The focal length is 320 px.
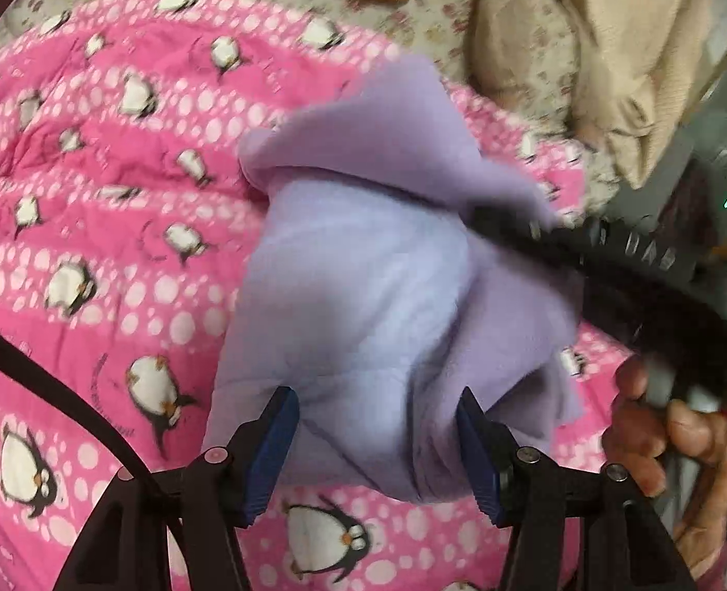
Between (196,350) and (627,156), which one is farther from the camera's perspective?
(627,156)

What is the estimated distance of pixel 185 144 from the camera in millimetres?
273

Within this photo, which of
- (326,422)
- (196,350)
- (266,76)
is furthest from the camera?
(266,76)

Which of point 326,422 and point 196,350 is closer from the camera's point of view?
point 326,422

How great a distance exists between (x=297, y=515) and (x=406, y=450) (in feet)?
0.281

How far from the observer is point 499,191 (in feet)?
0.444

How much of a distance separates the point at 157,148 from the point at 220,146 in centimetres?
7.2

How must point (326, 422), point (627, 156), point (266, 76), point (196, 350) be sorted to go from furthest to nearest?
point (627, 156) > point (266, 76) > point (196, 350) > point (326, 422)

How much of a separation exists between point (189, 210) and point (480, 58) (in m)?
0.423

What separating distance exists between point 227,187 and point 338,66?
182 mm

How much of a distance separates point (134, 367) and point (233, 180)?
0.234 m

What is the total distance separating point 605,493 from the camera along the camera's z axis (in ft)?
0.160

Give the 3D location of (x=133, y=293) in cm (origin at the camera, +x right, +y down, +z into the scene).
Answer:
(-16.2, -0.4, 18.2)

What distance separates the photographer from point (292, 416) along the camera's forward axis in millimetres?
105

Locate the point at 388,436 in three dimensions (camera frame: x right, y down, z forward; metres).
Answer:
(0.009, 0.050, 0.106)

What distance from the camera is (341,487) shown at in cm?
15.7

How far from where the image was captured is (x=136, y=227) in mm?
224

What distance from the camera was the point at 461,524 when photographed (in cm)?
16.4

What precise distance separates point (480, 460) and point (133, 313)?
213 millimetres

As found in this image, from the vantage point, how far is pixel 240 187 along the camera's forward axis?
12.51 inches

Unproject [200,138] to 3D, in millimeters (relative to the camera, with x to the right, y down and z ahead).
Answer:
(-174, -168, 277)

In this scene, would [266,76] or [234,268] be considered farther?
[266,76]

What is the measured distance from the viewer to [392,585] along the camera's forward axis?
0.124 meters
